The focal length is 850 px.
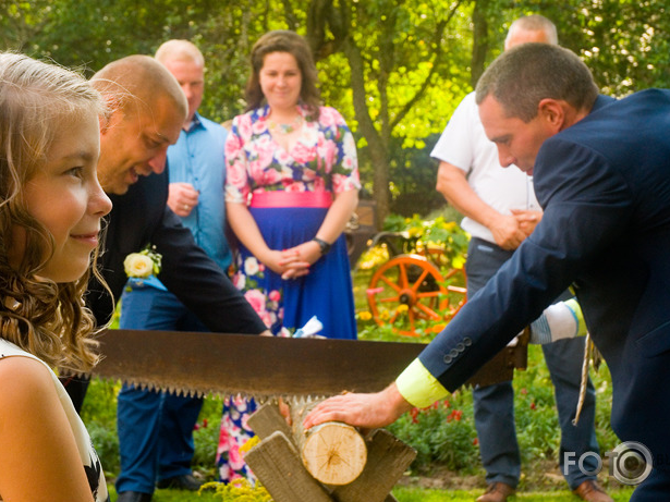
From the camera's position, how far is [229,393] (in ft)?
14.9

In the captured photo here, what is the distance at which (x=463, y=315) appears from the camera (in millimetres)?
2895

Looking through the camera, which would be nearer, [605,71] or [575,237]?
[575,237]

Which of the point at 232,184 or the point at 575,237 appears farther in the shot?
the point at 232,184

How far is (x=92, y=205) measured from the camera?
159 centimetres

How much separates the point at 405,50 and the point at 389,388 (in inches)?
684

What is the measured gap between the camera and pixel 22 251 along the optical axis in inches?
58.5

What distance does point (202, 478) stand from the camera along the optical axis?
577 cm

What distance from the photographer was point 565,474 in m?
5.33

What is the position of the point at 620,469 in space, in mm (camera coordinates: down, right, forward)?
(791, 1032, 3063)

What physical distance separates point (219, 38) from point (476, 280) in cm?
919

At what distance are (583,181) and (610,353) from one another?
59 cm

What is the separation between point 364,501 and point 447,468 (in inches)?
111

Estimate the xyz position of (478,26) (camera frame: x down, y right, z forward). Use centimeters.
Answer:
(-442, 283, 1667)

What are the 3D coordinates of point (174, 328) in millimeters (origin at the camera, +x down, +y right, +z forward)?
(477, -987, 5207)

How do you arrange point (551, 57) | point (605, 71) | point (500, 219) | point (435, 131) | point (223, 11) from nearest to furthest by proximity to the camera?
1. point (551, 57)
2. point (500, 219)
3. point (605, 71)
4. point (223, 11)
5. point (435, 131)

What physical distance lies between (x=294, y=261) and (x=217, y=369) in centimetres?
99

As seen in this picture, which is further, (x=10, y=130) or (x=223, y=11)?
(x=223, y=11)

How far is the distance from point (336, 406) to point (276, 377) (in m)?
1.32

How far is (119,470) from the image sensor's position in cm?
590

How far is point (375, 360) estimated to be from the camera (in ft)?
14.3

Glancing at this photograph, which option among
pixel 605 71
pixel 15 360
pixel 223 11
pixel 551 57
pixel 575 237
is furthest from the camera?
pixel 223 11

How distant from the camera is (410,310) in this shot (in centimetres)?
976
